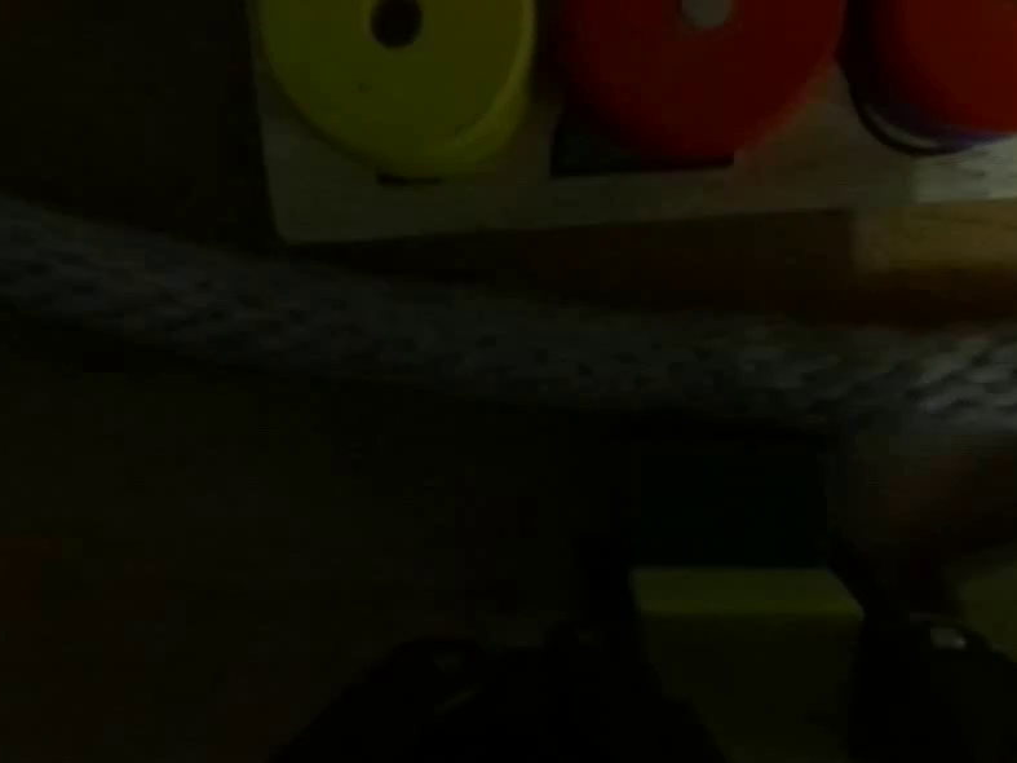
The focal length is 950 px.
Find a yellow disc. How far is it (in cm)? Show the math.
Location: (402, 73)
Endpoints: (282, 89), (529, 89)
Span in the image = 529 - 282 = 247 px
Actual span ≈ 3.3 cm
Depth = focal length × actual span / span in the image = 950 × 3.3 / 247 = 12.7 cm
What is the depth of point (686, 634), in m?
0.14
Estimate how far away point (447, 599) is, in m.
0.18
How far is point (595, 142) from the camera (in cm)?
14.6
